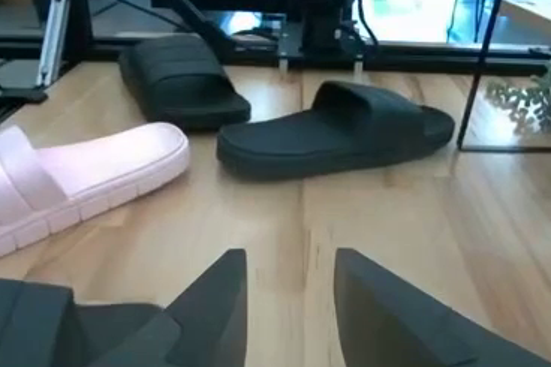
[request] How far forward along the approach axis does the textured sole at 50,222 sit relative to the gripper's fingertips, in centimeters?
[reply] 21.8 centimeters.
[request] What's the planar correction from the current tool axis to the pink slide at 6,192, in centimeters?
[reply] 17.4 centimeters left; 6.5 centimeters down.
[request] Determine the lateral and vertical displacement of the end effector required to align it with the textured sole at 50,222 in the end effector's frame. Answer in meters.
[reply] 0.155 meters left; 0.094 meters down.
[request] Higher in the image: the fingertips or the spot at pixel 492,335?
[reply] The fingertips.
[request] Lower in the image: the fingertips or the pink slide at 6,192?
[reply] The fingertips.
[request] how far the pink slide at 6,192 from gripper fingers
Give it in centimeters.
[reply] 27.5 centimeters.
